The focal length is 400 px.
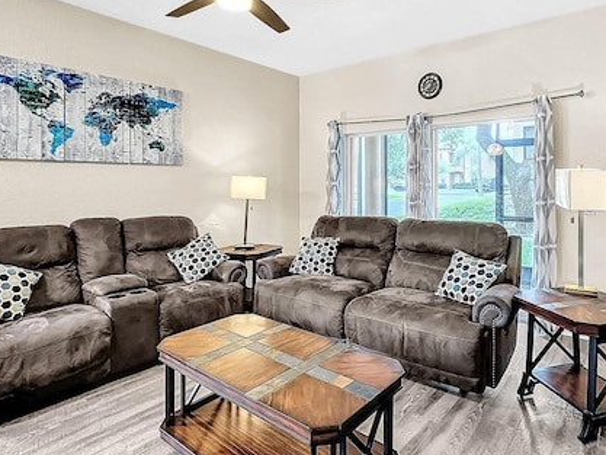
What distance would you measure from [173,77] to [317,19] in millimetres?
1678

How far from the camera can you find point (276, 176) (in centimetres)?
551

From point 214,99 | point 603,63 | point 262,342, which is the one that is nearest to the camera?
point 262,342

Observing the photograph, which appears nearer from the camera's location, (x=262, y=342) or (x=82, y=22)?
(x=262, y=342)

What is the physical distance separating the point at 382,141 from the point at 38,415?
4187 millimetres

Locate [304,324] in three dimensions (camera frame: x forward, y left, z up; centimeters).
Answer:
(354, -4, -80)

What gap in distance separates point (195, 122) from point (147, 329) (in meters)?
2.32

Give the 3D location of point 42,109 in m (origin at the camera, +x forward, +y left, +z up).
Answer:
(3.53, 2.11, 1.00)

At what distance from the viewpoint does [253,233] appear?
528 cm

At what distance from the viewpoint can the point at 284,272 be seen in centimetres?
406

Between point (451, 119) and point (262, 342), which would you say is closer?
point (262, 342)

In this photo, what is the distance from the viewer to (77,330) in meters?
2.87

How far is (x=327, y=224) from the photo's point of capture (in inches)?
168

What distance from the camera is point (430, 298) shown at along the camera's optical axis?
10.2 feet

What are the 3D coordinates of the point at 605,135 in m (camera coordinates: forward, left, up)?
(3.19, -2.68, 0.80)

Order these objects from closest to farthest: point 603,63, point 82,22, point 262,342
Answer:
point 262,342 → point 603,63 → point 82,22

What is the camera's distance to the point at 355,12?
347cm

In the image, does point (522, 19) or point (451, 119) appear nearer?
point (522, 19)

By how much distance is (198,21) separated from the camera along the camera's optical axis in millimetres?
3831

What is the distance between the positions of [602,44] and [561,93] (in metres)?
0.51

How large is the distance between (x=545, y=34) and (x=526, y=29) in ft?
0.64

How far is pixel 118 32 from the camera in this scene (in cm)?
390

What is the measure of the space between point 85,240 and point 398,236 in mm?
2669
